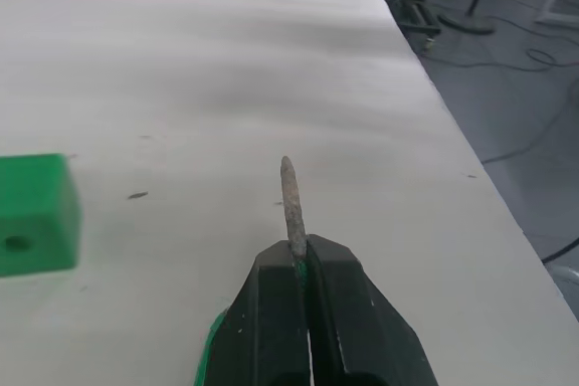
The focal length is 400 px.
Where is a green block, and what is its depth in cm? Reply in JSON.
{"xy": [16, 211], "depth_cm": 11.4}
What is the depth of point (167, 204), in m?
0.16
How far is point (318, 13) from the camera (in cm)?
34.7
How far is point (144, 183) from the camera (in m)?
0.17
